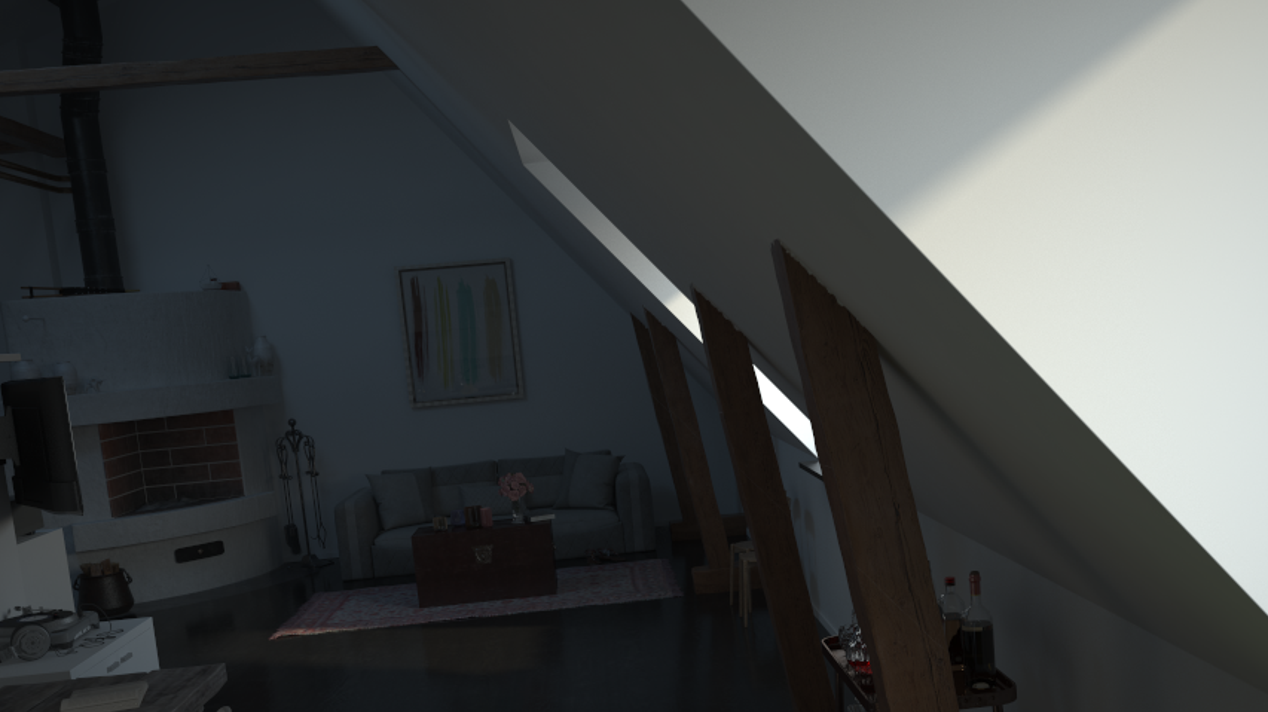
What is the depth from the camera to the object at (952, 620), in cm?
366.1
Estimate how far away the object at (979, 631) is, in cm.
347.1
